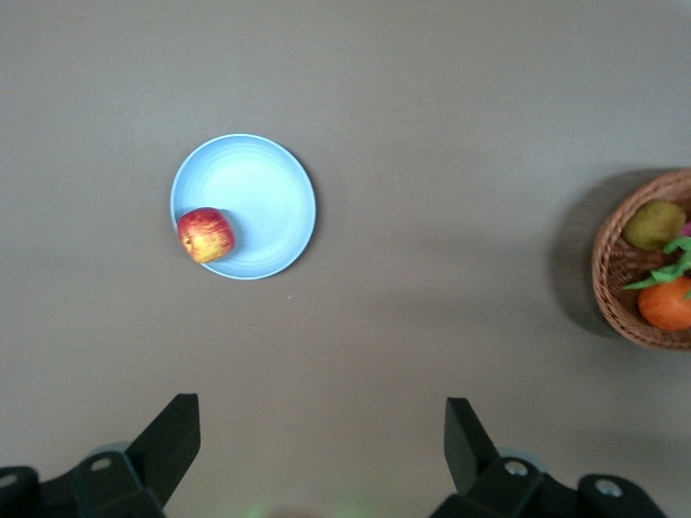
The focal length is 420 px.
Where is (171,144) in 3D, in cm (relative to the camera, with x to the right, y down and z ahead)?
(-24.7, -16.6, 57.8)

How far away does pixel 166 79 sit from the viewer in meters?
0.563

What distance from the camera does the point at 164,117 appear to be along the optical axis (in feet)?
1.876

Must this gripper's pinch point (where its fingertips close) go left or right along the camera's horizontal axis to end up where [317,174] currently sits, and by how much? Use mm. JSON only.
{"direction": "left", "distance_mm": 33}

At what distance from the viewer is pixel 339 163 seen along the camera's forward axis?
0.580 m

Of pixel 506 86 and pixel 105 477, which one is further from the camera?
pixel 506 86

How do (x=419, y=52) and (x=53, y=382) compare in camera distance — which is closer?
(x=419, y=52)

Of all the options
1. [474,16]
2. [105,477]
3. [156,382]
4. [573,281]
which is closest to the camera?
[105,477]

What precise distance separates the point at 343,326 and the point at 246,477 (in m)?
0.302

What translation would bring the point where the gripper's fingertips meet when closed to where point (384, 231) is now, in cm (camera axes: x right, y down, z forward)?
(6.1, -10.8, 43.1)

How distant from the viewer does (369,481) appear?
2.195ft

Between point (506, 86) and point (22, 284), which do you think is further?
point (22, 284)

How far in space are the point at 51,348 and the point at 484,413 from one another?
0.674m

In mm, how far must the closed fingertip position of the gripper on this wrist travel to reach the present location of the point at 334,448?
546

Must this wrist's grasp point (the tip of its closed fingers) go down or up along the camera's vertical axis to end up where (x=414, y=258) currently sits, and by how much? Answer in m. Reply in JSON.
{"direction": "up", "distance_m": 0.069}

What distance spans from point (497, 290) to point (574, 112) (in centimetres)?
26.4

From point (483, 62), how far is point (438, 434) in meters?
0.545

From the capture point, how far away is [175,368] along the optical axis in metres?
0.640

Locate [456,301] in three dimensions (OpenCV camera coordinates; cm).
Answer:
(15.7, 5.6, 61.2)

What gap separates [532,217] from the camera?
23.18 inches

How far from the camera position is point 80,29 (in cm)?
55.3

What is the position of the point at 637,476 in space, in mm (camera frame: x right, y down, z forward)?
(455, 336, 654)

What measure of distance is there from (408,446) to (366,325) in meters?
0.210

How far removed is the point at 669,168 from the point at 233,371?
2.267ft

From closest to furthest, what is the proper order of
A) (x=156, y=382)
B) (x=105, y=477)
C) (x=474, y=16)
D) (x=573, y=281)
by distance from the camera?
1. (x=105, y=477)
2. (x=474, y=16)
3. (x=573, y=281)
4. (x=156, y=382)

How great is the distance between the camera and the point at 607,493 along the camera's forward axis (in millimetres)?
94

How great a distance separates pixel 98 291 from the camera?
61.9 cm
